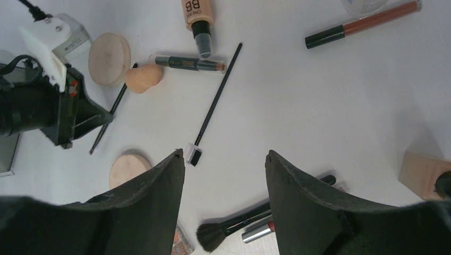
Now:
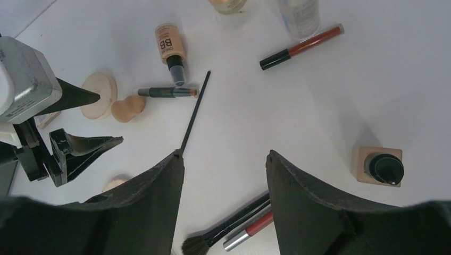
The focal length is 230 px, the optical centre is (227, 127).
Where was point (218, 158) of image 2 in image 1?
[244, 144]
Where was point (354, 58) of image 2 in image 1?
[427, 45]
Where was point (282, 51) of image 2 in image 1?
[335, 27]
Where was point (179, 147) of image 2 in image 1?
[199, 129]
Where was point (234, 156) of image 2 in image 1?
[262, 144]
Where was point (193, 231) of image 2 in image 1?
[210, 217]
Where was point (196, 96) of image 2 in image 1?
[223, 72]
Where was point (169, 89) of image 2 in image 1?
[192, 60]
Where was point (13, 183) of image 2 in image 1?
[19, 144]
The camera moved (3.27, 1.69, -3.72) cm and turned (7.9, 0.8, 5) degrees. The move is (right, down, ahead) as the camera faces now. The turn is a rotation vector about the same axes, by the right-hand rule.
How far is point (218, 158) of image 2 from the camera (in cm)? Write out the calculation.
Match in image 1: (244, 144)
Lens distortion: small
Corrected for the turn = (244, 144) rotated by (-7.9, -0.8, -5) degrees = (244, 175)
Shift in x = 244 - 218 = 26 px
Pixels from centre = 244 - 227 = 17 px
Depth = (focal length · move right - pixels from centre · move ahead) / shift = (230 · 3.27 - 17 · (-3.72)) / 26 = (752.1 - (-63.24)) / 26 = 815.34 / 26 = 31.4 cm
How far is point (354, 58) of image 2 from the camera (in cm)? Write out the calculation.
Match in image 1: (427, 45)
Lens distortion: small
Corrected for the turn = (427, 45) rotated by (-7.9, -0.8, -5) degrees = (407, 64)
Shift in x = 407 - 354 = 53 px
Pixels from centre = 407 - 227 = 180 px
Depth = (focal length · move right - pixels from centre · move ahead) / shift = (230 · 3.27 - 180 · (-3.72)) / 53 = (752.1 - (-669.6)) / 53 = 1421.7 / 53 = 26.8 cm
